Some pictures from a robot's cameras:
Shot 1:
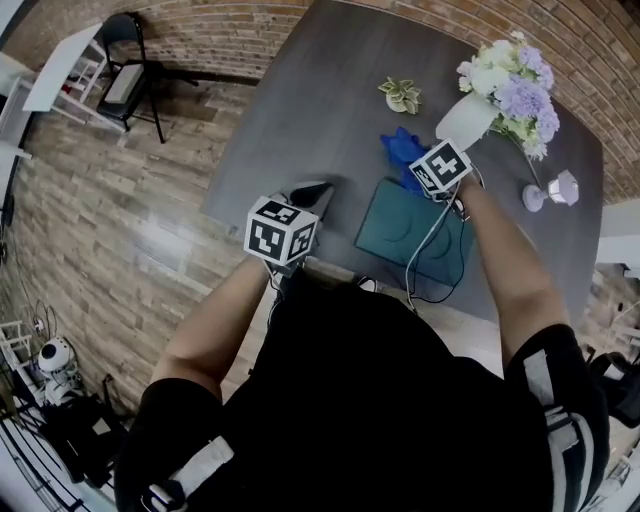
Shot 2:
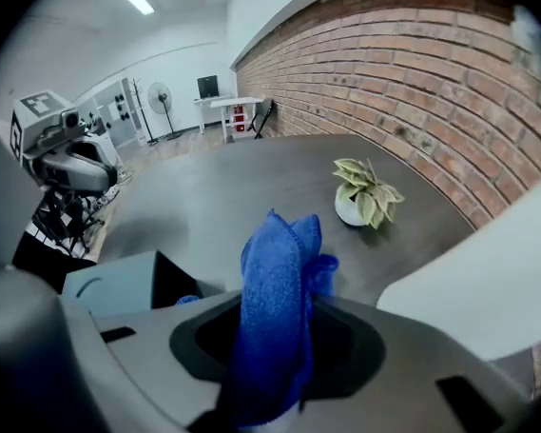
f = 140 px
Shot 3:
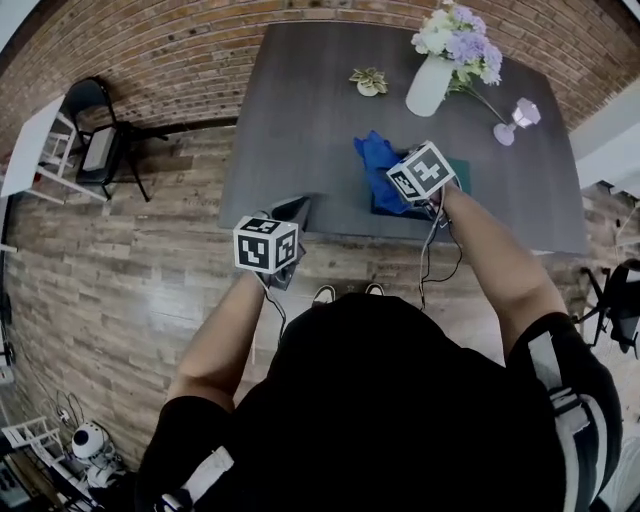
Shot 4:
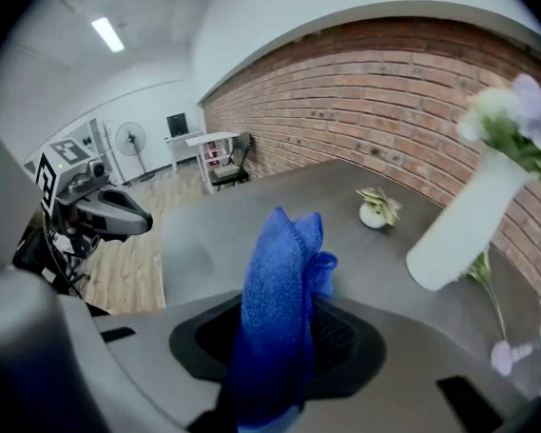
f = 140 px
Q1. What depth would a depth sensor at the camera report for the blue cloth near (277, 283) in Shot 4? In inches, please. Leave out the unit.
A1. 3.2

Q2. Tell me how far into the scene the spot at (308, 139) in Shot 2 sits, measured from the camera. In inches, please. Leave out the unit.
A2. 16.8

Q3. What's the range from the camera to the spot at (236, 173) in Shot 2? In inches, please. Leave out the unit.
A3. 11.4

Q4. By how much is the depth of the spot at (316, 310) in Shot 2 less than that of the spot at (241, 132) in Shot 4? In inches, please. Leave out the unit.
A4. 59.8

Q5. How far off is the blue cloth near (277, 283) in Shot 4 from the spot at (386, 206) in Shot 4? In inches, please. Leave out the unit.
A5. 11.2

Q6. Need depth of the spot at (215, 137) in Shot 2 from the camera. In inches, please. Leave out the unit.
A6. 106.8

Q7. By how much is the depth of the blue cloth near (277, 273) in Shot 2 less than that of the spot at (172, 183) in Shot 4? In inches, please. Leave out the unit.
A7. 95.7

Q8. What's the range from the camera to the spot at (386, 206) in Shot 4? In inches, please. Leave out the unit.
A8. 9.4

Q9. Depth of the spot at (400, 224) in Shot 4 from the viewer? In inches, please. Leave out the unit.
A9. 11.2

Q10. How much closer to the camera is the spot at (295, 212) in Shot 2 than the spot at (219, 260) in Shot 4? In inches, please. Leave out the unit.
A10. 1.3

